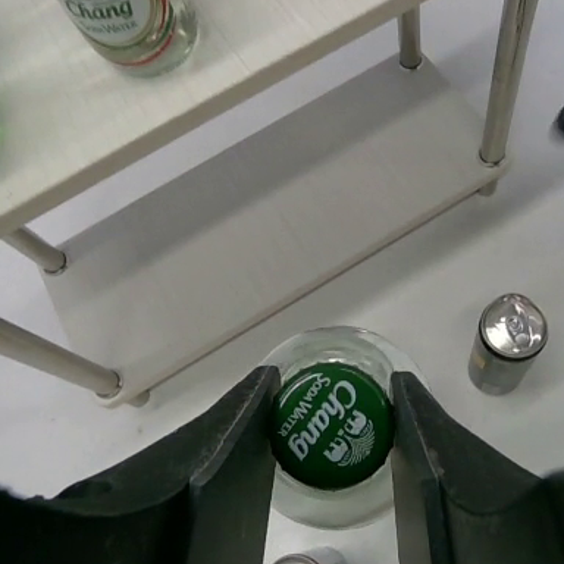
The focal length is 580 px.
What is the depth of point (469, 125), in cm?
63.5
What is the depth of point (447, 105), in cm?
64.8
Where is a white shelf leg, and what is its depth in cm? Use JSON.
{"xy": [513, 11], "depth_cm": 42.6}
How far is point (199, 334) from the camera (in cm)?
58.0
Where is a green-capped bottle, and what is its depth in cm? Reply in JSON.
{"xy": [332, 410], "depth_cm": 12.3}
